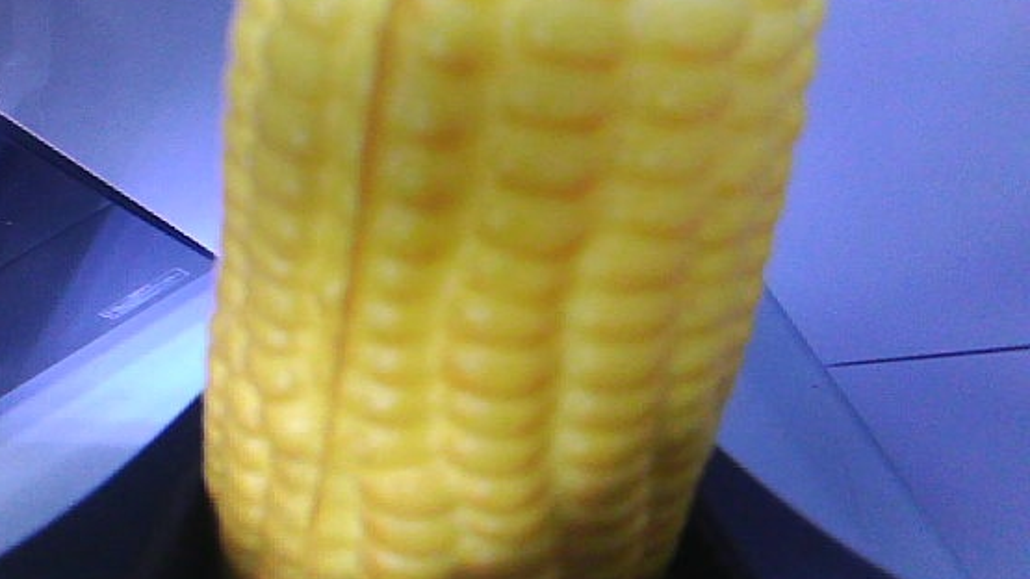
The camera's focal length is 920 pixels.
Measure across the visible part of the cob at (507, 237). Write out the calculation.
True size ≈ 4.7 cm
Edges: (224, 218), (765, 256)
Apparent size = √((765 - 224)² + (256 - 218)²) = 542 px
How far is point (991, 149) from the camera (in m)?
0.641
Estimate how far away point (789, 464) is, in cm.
111.9
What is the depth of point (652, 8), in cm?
6.4
